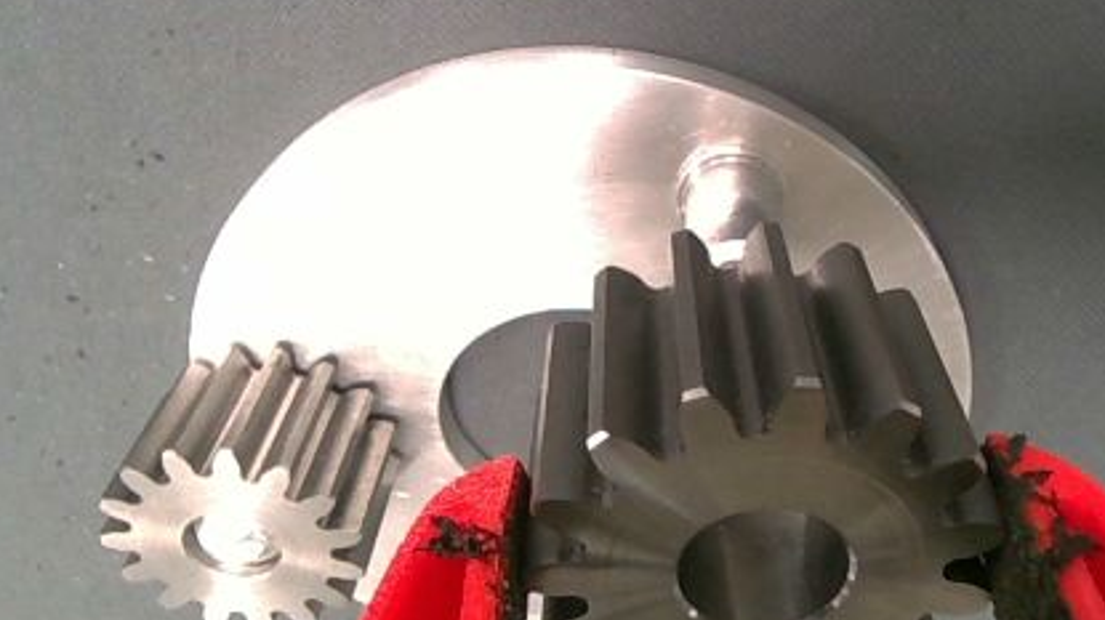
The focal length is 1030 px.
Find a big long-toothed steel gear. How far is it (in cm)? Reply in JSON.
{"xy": [757, 490], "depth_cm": 8.3}
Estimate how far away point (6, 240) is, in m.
0.17
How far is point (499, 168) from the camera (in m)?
0.16
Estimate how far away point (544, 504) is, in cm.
8.4
